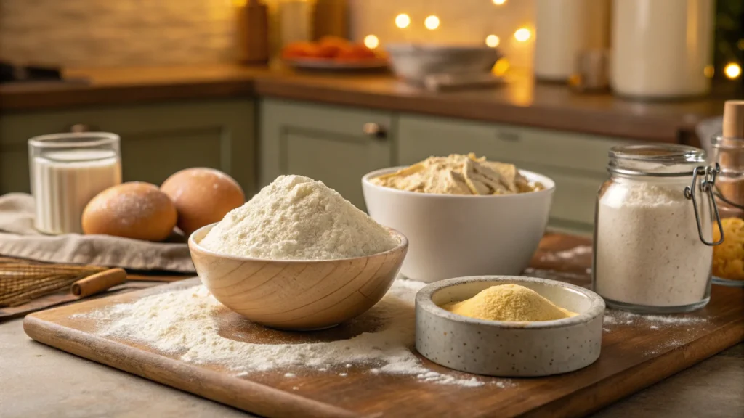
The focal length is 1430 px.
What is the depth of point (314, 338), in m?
0.958
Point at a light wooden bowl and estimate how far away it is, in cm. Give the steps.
Position in the image: (297, 285)
Edges: (202, 281), (389, 287)
Apparent size = √((389 − 202)² + (287 − 281)²) = 187 px
True size ≈ 12.4 cm
Depth = focal length × true size / apparent size = 1430 × 12.4 / 187 = 94.8 cm
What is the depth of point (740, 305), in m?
1.046
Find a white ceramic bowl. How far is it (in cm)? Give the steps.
Position in the image: (463, 228)
Edges: (372, 218), (543, 233)
Apparent size = √((543 − 372)² + (233 − 218)²) = 172 px
True size ≈ 13.0 cm
Depth = focal length × true size / apparent size = 1430 × 13.0 / 172 = 108.1 cm
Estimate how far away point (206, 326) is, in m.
0.973
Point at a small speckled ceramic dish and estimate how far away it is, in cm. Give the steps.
Position in the image: (508, 335)
Edges: (415, 326), (600, 334)
Apparent size = √((600 − 415)² + (334 − 326)²) = 185 px
True size ≈ 11.6 cm
Depth = focal length × true size / apparent size = 1430 × 11.6 / 185 = 89.7 cm
